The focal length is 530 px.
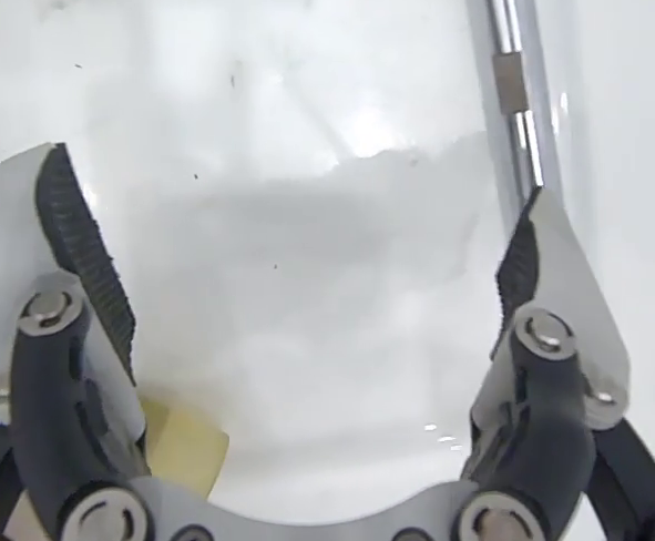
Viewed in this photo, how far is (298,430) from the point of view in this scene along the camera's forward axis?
181mm

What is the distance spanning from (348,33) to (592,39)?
6.6 cm

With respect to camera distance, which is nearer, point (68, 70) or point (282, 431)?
point (68, 70)

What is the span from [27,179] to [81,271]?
22 millimetres

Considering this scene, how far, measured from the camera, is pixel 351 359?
172 mm

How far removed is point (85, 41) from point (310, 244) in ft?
0.277

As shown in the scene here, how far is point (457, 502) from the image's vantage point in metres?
0.070

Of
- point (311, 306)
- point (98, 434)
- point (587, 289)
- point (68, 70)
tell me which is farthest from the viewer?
point (311, 306)

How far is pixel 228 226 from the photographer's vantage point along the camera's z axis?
0.504ft

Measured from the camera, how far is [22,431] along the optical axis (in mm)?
74

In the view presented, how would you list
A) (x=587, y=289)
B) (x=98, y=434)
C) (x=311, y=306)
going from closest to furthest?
(x=98, y=434), (x=587, y=289), (x=311, y=306)

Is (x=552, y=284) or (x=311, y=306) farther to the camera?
(x=311, y=306)

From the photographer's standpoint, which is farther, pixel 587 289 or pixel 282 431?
pixel 282 431

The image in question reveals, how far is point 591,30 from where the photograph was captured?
0.136 metres

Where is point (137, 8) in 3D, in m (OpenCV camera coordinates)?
(-0.050, -0.069, 0.129)

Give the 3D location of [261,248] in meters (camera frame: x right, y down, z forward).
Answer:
(-0.019, -0.006, 0.157)

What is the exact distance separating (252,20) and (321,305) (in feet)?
0.278

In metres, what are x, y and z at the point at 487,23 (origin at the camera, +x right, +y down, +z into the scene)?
(0.043, -0.065, 0.134)

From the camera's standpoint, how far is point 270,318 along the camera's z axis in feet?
0.543

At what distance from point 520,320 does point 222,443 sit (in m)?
0.114

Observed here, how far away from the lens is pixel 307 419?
0.179m

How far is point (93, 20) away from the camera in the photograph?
0.426 ft

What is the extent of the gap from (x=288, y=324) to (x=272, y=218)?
0.034 m
